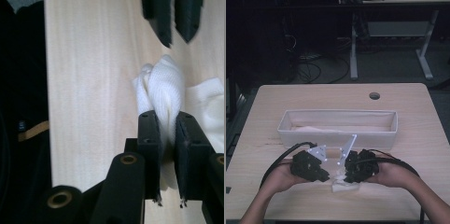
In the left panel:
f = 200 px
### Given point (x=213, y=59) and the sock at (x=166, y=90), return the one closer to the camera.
The sock at (x=166, y=90)

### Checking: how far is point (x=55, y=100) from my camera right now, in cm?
19.4 centimeters

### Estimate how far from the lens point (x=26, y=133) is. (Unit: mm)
303 millimeters

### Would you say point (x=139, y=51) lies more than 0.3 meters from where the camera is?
No

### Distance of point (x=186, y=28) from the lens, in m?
0.124 meters

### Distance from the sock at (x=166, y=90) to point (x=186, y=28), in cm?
6.1 centimeters

